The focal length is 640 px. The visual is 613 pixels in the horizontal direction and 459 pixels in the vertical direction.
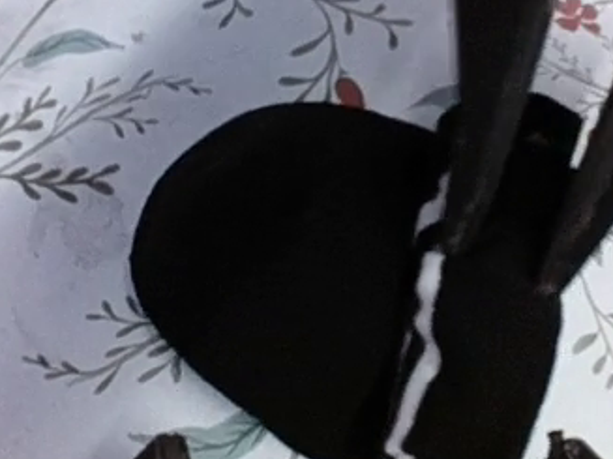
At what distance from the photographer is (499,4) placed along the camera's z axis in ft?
0.308

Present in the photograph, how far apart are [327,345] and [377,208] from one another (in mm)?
33

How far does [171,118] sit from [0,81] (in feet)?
0.156

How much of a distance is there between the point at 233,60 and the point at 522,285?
91 millimetres

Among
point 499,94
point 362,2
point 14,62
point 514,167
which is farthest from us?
point 362,2

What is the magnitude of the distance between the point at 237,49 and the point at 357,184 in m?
0.051

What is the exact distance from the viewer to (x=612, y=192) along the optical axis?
0.101m

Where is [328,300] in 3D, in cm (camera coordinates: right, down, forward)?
(0.5, 1.5, 13.1)

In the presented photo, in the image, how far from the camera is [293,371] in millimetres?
125

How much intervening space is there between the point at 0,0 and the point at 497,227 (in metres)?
0.145

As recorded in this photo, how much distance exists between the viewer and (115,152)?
14.5 cm

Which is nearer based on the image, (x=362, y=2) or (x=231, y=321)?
(x=231, y=321)

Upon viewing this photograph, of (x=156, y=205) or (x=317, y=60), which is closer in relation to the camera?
(x=156, y=205)

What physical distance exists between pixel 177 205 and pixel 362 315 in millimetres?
46

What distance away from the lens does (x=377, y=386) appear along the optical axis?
12.5cm

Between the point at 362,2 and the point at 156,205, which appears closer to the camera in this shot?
the point at 156,205

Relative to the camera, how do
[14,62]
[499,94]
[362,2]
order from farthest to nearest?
[362,2] > [14,62] > [499,94]

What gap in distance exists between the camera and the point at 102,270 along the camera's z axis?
134 mm

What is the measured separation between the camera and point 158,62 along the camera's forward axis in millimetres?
157

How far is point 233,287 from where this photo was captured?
13.0cm

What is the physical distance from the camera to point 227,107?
15.4 centimetres

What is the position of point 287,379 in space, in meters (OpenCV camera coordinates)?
(-0.004, 0.030, 0.125)

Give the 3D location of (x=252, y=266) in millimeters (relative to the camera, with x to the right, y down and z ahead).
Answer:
(-11, 8, 132)
